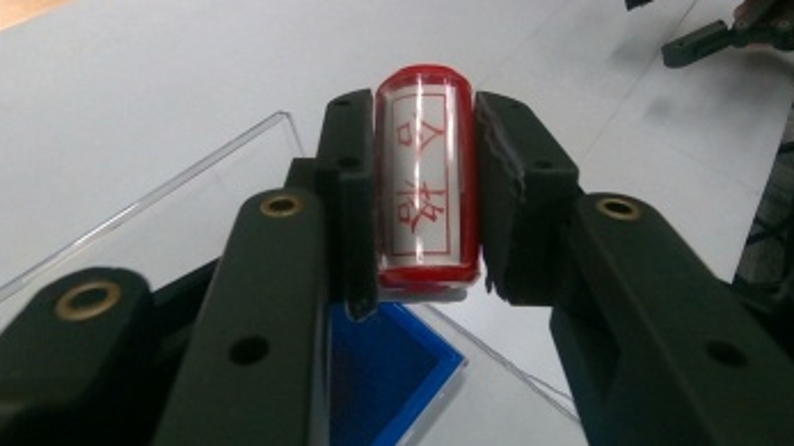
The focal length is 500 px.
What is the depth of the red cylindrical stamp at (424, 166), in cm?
10.8
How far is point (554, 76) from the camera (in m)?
0.388
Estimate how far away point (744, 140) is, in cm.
36.4
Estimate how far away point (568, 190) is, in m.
0.083
